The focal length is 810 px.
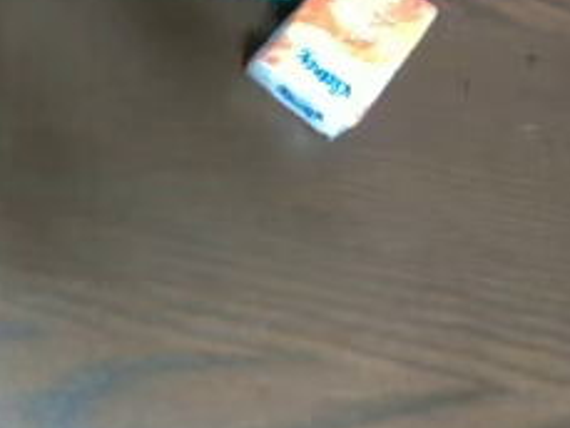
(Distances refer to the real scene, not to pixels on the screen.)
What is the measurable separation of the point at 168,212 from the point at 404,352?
12.7 cm

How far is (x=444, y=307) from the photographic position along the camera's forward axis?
399mm

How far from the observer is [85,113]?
362mm

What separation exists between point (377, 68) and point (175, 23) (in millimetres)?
94

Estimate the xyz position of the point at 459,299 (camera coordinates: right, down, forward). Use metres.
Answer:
(0.079, 0.041, 0.401)

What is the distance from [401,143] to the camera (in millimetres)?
407

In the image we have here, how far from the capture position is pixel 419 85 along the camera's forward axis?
16.35 inches

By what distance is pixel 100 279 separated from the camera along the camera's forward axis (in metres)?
0.351

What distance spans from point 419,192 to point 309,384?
0.106 meters

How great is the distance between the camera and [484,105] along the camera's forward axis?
0.424 meters

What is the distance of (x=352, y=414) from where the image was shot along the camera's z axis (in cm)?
37.5

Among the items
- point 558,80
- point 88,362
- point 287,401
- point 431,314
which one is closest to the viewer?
point 88,362

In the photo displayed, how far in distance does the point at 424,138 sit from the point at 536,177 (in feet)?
0.195

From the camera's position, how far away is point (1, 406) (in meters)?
0.328

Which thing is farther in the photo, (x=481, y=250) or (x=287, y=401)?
(x=481, y=250)

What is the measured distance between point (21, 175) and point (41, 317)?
0.064 meters

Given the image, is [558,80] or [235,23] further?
[558,80]

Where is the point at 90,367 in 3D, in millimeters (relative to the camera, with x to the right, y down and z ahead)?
(-85, 67, 343)

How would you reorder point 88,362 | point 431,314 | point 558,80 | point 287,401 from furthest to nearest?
point 558,80, point 431,314, point 287,401, point 88,362

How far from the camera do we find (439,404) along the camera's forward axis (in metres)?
0.389

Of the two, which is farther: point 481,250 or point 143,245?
point 481,250

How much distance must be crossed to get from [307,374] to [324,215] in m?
0.074

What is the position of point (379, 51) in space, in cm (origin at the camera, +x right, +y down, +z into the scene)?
(3.9, -7.2, 37.8)
